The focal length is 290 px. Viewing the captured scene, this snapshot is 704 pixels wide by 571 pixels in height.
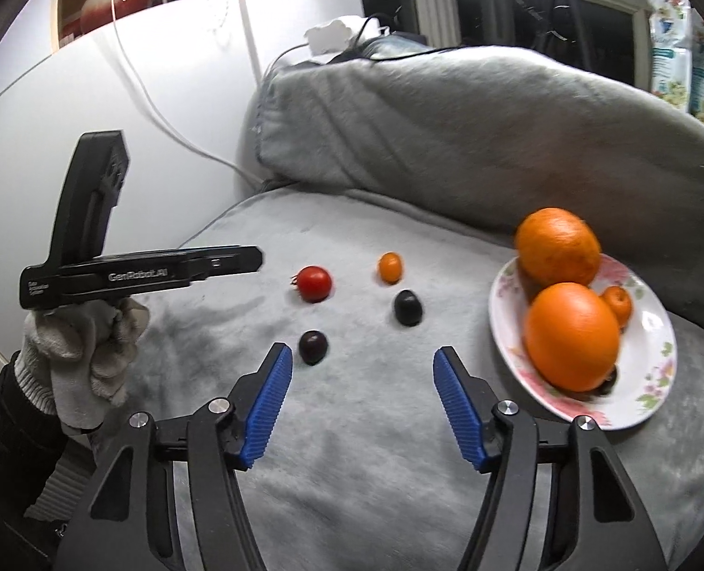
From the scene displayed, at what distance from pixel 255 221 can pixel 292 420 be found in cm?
30.4

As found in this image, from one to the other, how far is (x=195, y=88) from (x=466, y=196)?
0.413 metres

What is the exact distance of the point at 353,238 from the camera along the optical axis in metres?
0.327

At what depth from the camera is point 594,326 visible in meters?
0.122

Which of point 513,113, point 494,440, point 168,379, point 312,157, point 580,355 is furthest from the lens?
point 312,157

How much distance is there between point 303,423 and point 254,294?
5.97 inches

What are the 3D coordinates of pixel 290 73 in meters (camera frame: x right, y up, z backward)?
(-0.096, 0.322, -0.344)

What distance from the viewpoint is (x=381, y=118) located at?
10.99 inches

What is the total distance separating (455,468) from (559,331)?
0.337ft

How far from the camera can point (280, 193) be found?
17.50 inches

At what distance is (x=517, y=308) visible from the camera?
20.1cm

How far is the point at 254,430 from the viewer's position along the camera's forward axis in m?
0.072

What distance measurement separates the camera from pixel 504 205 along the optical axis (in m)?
0.250

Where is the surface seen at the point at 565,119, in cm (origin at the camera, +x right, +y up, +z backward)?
(17.3, 13.4, -15.5)

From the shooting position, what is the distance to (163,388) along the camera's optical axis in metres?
0.209

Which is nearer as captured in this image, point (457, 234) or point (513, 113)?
point (513, 113)

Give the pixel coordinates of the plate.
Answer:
[648, 384]

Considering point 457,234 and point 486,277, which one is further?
point 457,234
